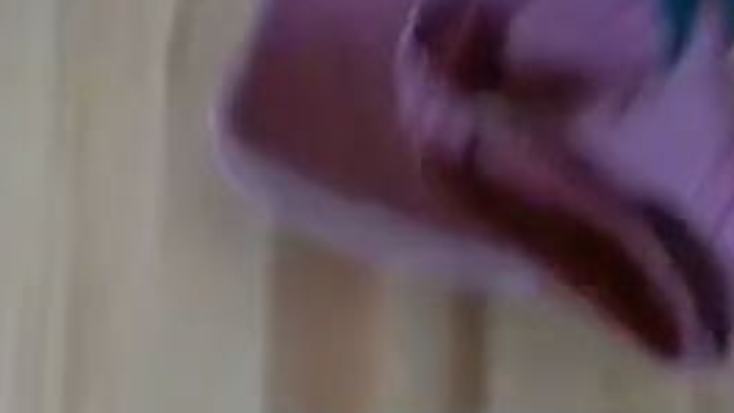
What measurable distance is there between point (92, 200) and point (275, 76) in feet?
0.269

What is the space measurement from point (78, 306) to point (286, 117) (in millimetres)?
101

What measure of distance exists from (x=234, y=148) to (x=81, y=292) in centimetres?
7.6

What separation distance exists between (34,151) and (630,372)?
249 millimetres

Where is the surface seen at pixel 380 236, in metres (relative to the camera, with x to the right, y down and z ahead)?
(0.005, 0.012, 0.344)

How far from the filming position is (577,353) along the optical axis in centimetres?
36.0

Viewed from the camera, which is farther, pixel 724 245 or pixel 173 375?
pixel 173 375

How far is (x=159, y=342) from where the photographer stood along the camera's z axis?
0.322 metres

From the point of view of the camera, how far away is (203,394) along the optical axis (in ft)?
1.050

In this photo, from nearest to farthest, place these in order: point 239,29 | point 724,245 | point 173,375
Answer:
point 724,245, point 173,375, point 239,29

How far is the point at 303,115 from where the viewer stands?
1.060 ft

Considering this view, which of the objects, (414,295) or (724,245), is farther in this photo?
(414,295)

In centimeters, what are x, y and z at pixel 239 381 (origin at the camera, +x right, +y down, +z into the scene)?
(-4.7, 6.4, 32.5)

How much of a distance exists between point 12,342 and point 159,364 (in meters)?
0.052

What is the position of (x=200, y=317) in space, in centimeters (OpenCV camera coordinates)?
(-6.2, 4.1, 32.9)

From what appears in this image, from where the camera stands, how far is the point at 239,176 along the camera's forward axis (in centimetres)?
34.9

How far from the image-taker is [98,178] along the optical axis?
33.6cm

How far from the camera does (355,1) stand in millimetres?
324

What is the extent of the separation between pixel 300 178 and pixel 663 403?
0.175 m

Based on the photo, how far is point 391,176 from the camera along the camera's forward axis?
1.041ft

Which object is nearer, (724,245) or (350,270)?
(724,245)

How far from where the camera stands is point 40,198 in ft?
1.077

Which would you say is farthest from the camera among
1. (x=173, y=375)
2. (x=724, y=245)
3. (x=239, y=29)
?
(x=239, y=29)
